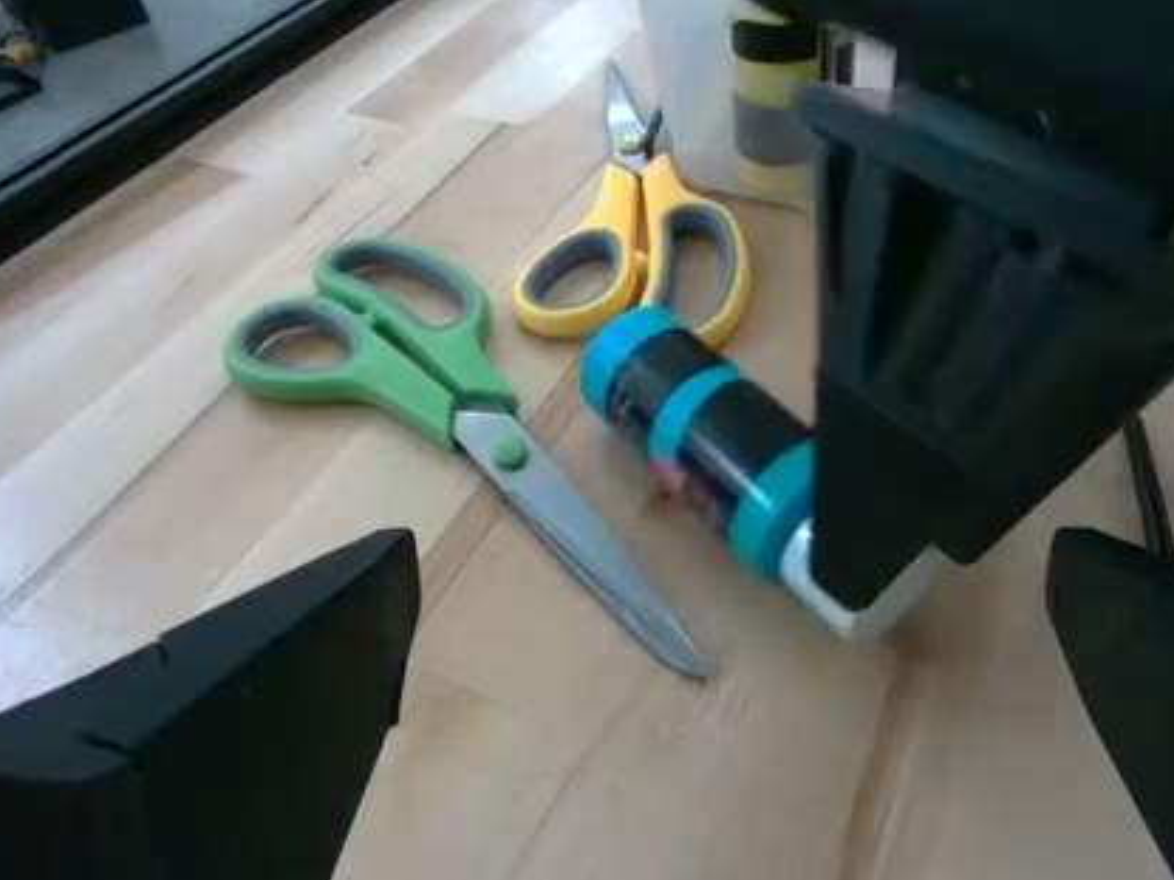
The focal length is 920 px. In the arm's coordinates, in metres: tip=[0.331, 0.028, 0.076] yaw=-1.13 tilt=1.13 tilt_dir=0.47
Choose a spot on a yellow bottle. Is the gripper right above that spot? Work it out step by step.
Yellow bottle: at (768, 83)
Going straight down, the gripper lands at: (743, 857)
Error right in the image ≈ 0.023 m
Error up in the image ≈ 0.219 m
Image right, in the arm's axes = (cos(yaw), sin(yaw)) = (cos(-1.13), sin(-1.13)) = (0.427, -0.904)
Image up, in the arm's axes = (-sin(yaw), cos(yaw)) = (0.904, 0.427)
Move = error right × image right + error up × image up = 0.023 × (0.427, -0.904) + 0.219 × (0.904, 0.427) = (0.208, 0.073) m
Goal = tip + move = (0.331, 0.028) + (0.208, 0.073) = (0.539, 0.101) m
Distance to move = √(0.208² + 0.073²) = 0.220 m
Lined up (within 0.02 m)? 0.220 ≥ 0.02, so no
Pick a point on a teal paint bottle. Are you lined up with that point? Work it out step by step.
Teal paint bottle: at (702, 431)
Going straight down, the gripper lands at: (743, 857)
Error right in the image ≈ -0.004 m
Error up in the image ≈ 0.083 m
Image right, in the arm's axes = (cos(yaw), sin(yaw)) = (cos(-1.13), sin(-1.13)) = (0.427, -0.904)
Image up, in the arm's axes = (-sin(yaw), cos(yaw)) = (0.904, 0.427)
Move = error right × image right + error up × image up = -0.004 × (0.427, -0.904) + 0.083 × (0.904, 0.427) = (0.073, 0.039) m
Goal = tip + move = (0.331, 0.028) + (0.073, 0.039) = (0.404, 0.067) m
Distance to move = √(0.073² + 0.039²) = 0.083 m
Lined up (within 0.02 m)? 0.083 ≥ 0.02, so no
